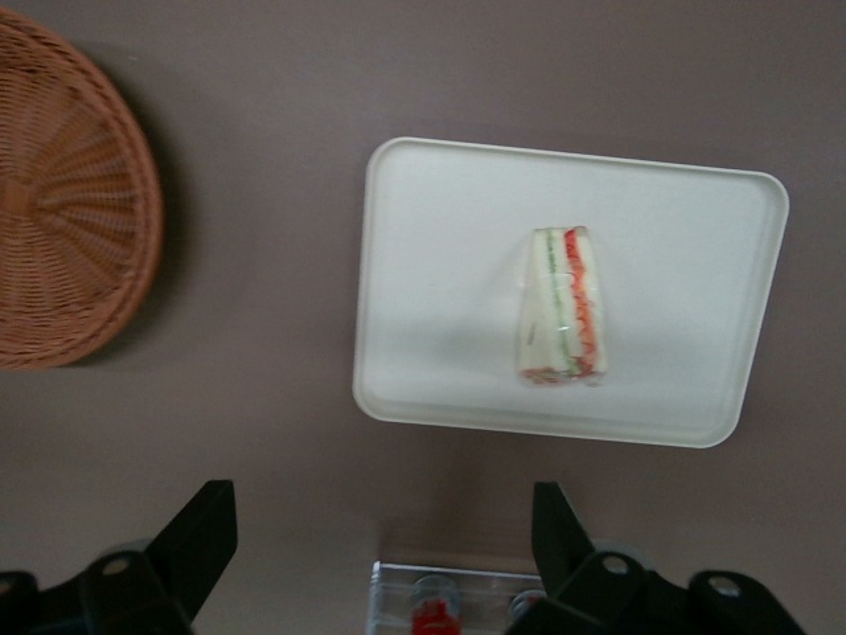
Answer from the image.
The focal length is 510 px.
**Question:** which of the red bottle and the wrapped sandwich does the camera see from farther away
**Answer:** red bottle

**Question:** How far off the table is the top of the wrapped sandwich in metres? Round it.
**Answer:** 0.05

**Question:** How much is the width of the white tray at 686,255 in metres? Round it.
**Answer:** 0.27

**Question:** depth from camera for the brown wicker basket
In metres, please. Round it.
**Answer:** 0.46

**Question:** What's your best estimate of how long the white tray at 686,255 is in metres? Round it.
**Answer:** 0.38

